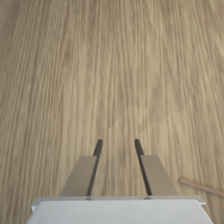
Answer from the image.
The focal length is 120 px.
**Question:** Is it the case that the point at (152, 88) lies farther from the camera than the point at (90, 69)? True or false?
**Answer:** False

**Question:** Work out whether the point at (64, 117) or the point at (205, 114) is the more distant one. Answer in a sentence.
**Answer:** It would be the point at (64, 117).

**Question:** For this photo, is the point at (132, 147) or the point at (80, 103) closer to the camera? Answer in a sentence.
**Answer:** The point at (132, 147) is closer to the camera.

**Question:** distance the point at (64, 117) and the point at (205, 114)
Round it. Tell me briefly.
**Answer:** Around 9 in.

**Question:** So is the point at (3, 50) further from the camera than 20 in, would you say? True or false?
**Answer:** False

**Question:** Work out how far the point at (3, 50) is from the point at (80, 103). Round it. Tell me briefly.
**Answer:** Straight line: 9 in.

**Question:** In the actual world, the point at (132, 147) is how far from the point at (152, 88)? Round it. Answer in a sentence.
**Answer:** My estimate is 4 in.

